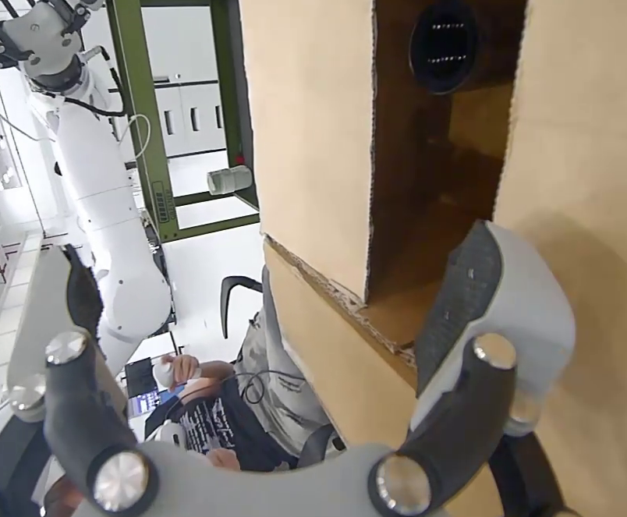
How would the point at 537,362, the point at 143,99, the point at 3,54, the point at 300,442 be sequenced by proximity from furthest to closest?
the point at 300,442 → the point at 143,99 → the point at 3,54 → the point at 537,362

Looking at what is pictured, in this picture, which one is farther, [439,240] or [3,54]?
[3,54]

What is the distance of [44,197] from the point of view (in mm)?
5547

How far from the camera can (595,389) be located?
11.0cm

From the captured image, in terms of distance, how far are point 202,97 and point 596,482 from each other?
1890 millimetres

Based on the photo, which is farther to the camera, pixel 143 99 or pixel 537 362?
pixel 143 99

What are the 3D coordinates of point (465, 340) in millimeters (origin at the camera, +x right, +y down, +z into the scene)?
(32, 18, 84)

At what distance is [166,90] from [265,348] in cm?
130.6

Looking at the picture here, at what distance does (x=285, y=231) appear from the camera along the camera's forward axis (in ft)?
0.870

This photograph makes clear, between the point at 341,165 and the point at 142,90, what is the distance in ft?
2.400

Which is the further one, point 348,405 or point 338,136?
point 348,405

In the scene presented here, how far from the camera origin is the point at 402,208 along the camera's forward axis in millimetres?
309

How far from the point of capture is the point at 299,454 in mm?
898

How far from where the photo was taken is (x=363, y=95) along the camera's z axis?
148 mm

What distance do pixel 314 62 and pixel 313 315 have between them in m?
0.158

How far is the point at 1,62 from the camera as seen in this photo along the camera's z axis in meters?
0.313

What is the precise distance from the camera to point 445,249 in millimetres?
253

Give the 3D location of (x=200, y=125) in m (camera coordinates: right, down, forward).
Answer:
(-0.579, -0.661, 1.769)

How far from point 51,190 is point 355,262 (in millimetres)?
6925

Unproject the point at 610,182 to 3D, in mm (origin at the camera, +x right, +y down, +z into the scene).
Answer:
(71, -18, 90)

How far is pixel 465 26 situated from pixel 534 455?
19.2 cm

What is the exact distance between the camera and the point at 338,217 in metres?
0.199

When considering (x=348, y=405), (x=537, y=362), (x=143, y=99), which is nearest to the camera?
(x=537, y=362)
